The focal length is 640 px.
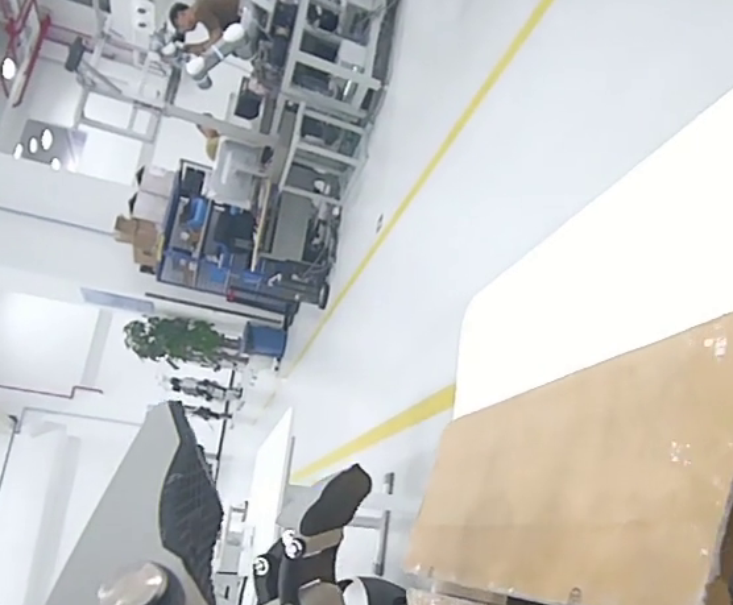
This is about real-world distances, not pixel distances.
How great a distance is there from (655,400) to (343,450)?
385.3 cm

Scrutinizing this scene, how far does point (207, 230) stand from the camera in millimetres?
5728

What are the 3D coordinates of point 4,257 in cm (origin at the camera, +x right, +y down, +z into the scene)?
(-279.6, -31.3, 552.3)

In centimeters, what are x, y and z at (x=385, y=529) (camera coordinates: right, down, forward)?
(5.3, 103.2, 281.2)

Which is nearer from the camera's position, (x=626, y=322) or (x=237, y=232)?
(x=626, y=322)

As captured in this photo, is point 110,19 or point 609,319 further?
point 110,19

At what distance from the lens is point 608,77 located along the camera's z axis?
1.92 m

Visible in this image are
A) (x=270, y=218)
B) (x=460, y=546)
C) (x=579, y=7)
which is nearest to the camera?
(x=460, y=546)

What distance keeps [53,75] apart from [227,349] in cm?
327.2

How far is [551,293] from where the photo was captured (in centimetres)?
70.0

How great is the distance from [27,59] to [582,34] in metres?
6.61

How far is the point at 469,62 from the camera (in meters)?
3.35

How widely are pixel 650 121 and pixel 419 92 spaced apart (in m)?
2.77

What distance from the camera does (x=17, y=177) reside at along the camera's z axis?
5.55m

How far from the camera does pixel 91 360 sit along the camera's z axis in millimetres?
7307

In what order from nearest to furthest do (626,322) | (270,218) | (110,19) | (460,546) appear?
1. (460,546)
2. (626,322)
3. (270,218)
4. (110,19)

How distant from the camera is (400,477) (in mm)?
2879

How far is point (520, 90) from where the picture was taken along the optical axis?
2.62 m

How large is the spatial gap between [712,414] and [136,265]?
588.0 centimetres

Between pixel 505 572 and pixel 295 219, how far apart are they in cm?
564.7

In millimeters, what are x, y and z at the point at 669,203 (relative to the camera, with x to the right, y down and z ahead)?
(256, -88, 523)

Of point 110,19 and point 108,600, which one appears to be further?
point 110,19

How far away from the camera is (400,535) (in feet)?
8.63
